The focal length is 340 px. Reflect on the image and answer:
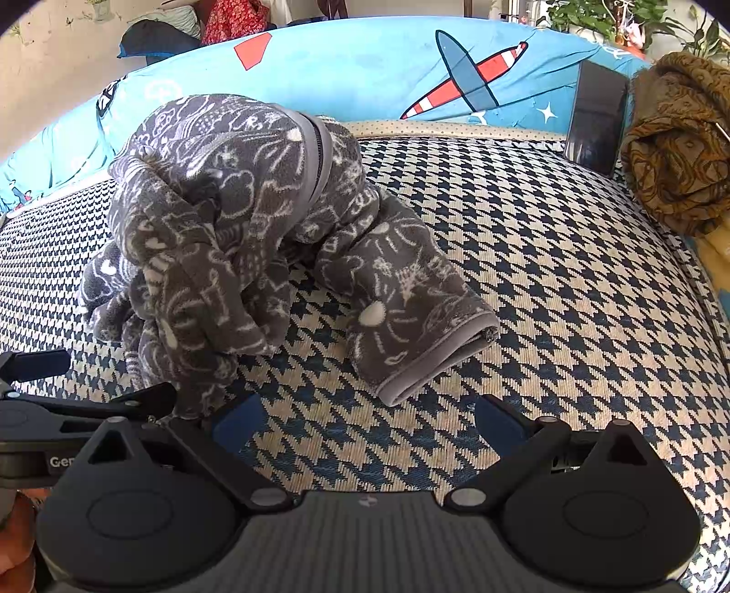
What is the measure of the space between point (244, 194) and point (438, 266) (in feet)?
0.443

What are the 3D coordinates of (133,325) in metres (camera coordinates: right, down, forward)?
(-0.184, 0.007, 0.221)

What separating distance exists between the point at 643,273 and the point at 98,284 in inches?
17.95

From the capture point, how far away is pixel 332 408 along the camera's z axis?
0.191 meters

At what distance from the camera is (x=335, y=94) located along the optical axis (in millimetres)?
387

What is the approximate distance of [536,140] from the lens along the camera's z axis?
36.3cm

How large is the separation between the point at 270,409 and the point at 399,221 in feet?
0.520

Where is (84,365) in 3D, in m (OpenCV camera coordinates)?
(-0.260, 0.045, 0.229)

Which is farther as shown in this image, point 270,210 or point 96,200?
point 96,200

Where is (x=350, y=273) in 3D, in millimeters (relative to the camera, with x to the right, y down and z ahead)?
(-11, -27, 210)

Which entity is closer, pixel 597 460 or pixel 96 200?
pixel 597 460

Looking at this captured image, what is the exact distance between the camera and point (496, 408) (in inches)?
4.24

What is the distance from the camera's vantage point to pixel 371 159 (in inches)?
13.84

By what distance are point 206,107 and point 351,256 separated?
0.628 ft

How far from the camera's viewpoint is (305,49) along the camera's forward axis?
0.351m

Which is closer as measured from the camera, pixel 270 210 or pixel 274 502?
pixel 274 502

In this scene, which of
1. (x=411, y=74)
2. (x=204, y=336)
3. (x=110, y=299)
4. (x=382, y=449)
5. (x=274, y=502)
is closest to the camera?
(x=274, y=502)

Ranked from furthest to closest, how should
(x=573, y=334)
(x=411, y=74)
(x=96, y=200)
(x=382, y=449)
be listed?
(x=96, y=200) → (x=411, y=74) → (x=573, y=334) → (x=382, y=449)

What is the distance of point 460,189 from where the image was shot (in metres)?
0.303

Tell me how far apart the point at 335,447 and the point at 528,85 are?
1.531 ft

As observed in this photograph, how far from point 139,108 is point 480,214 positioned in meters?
0.571

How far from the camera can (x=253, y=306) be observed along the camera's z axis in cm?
19.9

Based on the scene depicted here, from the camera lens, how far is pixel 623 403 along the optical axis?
0.162 metres
